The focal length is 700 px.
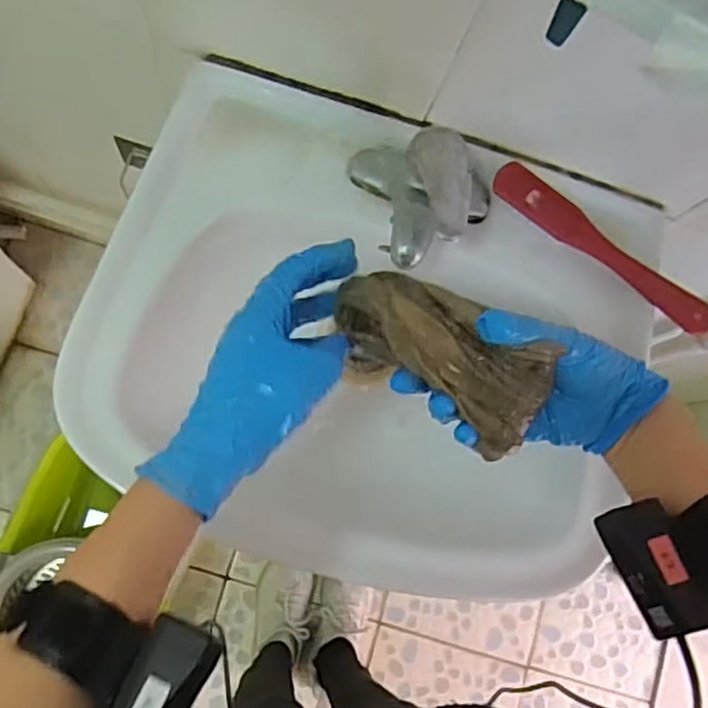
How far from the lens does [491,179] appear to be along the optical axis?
2.037 ft

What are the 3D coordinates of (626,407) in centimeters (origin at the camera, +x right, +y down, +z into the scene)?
(16.2, 3.2, 42.2)

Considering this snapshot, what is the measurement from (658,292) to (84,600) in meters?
0.51

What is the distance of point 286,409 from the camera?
374mm

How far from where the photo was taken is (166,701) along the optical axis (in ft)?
1.02

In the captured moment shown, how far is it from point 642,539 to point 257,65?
0.47m

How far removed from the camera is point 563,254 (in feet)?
2.02

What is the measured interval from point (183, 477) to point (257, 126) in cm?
36.3

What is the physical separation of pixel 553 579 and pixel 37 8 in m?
0.89

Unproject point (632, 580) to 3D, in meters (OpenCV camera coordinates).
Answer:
(0.148, 0.121, 0.375)

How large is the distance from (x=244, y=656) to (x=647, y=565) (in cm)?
99.8

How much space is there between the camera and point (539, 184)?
2.024 feet

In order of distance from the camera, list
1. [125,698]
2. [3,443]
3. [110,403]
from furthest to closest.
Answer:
[3,443] → [110,403] → [125,698]

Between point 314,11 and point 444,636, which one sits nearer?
point 314,11

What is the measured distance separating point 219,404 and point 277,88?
1.148ft

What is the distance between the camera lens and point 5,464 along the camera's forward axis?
1201 millimetres

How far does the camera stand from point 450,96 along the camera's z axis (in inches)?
23.35

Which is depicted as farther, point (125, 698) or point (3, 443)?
point (3, 443)

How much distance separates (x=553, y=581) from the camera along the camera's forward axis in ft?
1.90

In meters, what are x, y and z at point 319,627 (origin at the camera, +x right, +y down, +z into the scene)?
(-0.061, 0.472, 1.191)

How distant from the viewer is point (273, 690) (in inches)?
39.06

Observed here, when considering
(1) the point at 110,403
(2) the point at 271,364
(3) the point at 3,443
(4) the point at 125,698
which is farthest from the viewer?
(3) the point at 3,443
